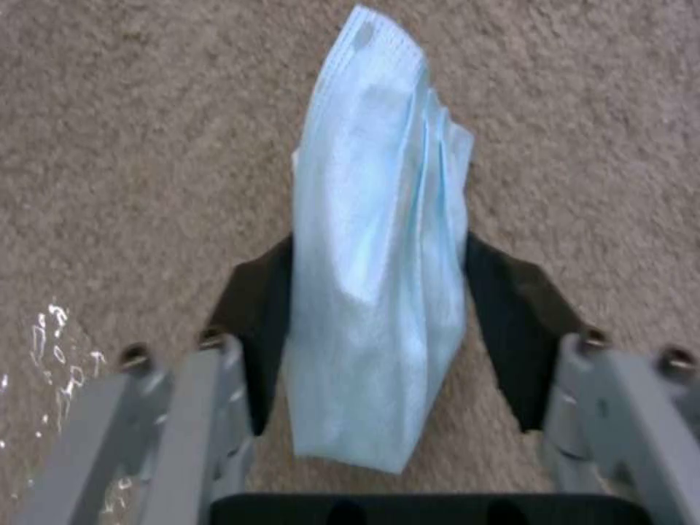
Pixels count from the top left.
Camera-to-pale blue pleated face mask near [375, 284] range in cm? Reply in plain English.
Maybe 9.6cm.
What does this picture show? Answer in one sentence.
A gripper with two dark-tipped fingers is around a light blue disposable face mask above a brownish carpet.
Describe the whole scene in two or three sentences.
A gripper with grey linkages and black fingertips reaches in from the bottom of the view, with a light blue pleated face mask between its fingers. The background is a plain brownish carpet. Some bright, shiny reflections show at the lower left.
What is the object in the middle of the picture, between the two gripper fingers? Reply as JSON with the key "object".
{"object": "light blue disposable face mask"}
